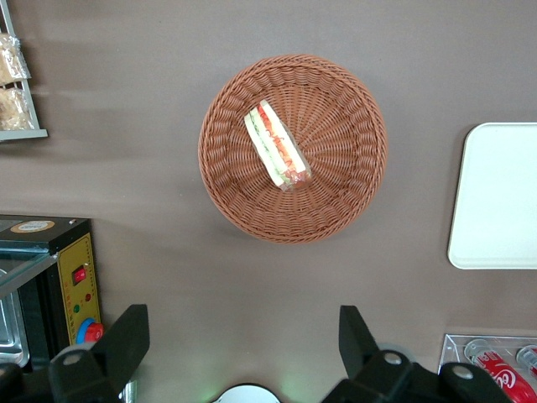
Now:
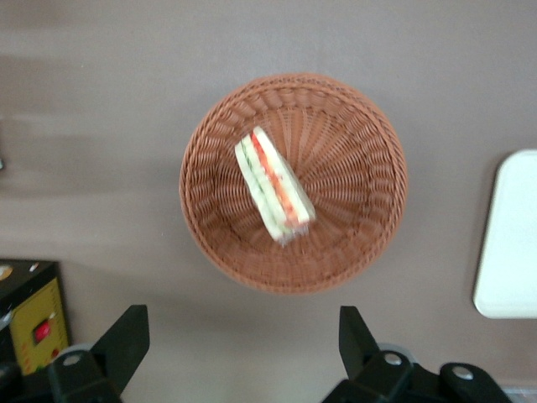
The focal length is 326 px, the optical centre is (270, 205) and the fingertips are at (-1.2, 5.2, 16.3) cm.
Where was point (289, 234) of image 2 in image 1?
[289, 182]
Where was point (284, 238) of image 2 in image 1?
[285, 184]
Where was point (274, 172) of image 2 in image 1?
[277, 134]
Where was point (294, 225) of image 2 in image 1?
[293, 174]
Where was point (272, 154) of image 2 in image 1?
[275, 121]
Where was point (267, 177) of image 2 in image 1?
[271, 139]
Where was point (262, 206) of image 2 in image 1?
[267, 162]
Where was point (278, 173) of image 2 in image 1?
[281, 135]
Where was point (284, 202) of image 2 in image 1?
[285, 157]
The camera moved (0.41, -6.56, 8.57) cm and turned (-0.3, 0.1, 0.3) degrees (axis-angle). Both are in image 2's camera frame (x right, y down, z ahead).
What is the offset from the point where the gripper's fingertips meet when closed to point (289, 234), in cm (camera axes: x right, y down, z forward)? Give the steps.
In image 1: (289, 182)
Lens distortion: small
With the camera's turn undone = (289, 182) rotated by (0.3, -0.1, -0.3) degrees = (288, 180)
Disparity in y = 180 − 234 = -54 px
Pixels from centre = 180 − 205 = -25 px
Depth = (focal length × move down − pixels from centre × move ahead) ÷ disparity = (326 × (-6.56) − (-25) × 8.57) ÷ (-54) = (-2138.56 − (-214.25)) ÷ (-54) = -1924.31 ÷ (-54) = 35.6 cm
Right of the camera = (x − centre x) × depth ÷ focal length = (289 − 270) × 35.6 ÷ 326 = 2.1 cm
Down from the camera = (y − centre y) × depth ÷ focal length = (234 − 205) × 35.6 ÷ 326 = 3.2 cm
Offset = (right, down, depth) − fingertips = (2.1, 3.2, 35.6) − (-1.2, 5.2, 16.3) = (3.3, -2.0, 19.3) cm
Is that point where the fingertips would close? no
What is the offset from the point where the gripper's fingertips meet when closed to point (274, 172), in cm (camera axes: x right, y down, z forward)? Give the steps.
In image 1: (277, 134)
Lens distortion: small
With the camera's turn undone = (277, 134) rotated by (0.3, -0.1, -0.3) degrees = (276, 132)
Disparity in y = 132 − 172 = -40 px
Pixels from centre = 132 − 205 = -73 px
Depth = (focal length × move down − pixels from centre × move ahead) ÷ disparity = (326 × (-6.56) − (-73) × 8.57) ÷ (-40) = (-2138.56 − (-625.61)) ÷ (-40) = -1512.95 ÷ (-40) = 37.8 cm
Right of the camera = (x − centre x) × depth ÷ focal length = (274 − 270) × 37.8 ÷ 326 = 0.5 cm
Down from the camera = (y − centre y) × depth ÷ focal length = (172 − 205) × 37.8 ÷ 326 = -3.8 cm
Offset = (right, down, depth) − fingertips = (0.5, -3.8, 37.8) − (-1.2, 5.2, 16.3) = (1.7, -9.0, 21.5) cm
Is that point where the fingertips would close? no
